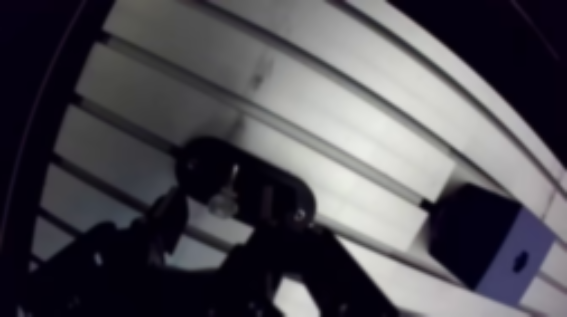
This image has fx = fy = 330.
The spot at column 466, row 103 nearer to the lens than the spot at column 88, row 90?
Nope
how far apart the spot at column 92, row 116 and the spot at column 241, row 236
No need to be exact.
~14 cm
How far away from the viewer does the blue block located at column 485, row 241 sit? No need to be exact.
~21 cm
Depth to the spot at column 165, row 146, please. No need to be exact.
~22 cm
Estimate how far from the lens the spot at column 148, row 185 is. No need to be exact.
~22 cm
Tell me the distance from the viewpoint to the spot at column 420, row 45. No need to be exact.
~22 cm
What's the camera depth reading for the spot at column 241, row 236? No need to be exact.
~24 cm
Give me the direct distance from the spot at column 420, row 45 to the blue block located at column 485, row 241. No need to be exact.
~16 cm
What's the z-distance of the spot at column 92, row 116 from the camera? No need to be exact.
~21 cm
